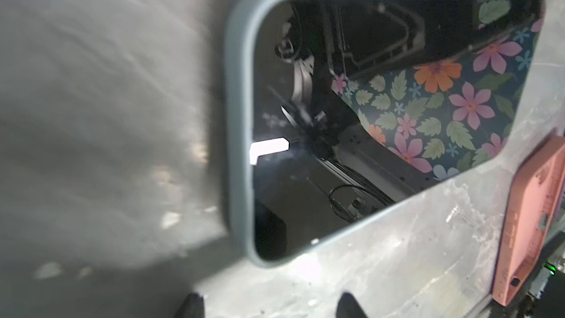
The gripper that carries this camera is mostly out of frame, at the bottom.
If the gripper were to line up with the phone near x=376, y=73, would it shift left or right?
right
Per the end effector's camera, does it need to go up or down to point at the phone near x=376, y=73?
up
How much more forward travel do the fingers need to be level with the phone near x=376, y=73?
approx. 4.3 cm
